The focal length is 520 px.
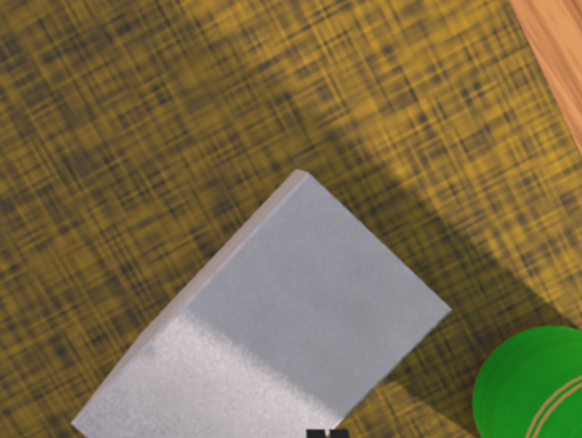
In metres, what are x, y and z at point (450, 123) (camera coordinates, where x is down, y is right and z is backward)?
(-0.032, 0.054, -0.176)

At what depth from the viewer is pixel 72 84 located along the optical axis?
0.560ft

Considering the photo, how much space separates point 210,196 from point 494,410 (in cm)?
11.4

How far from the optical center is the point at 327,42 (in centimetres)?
17.2

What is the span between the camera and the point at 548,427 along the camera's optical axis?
0.453 feet

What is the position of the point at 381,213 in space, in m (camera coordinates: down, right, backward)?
(-0.002, 0.031, -0.179)

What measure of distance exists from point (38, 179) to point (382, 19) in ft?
0.418

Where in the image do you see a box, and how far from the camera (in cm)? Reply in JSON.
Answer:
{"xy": [262, 348], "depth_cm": 11.6}

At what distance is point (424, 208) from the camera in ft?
0.588

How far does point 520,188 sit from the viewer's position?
179 millimetres

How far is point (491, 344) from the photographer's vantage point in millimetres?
185

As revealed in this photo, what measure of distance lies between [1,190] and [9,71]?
39mm

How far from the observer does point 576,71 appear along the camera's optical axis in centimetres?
17.6

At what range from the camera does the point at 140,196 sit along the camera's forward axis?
0.175 m
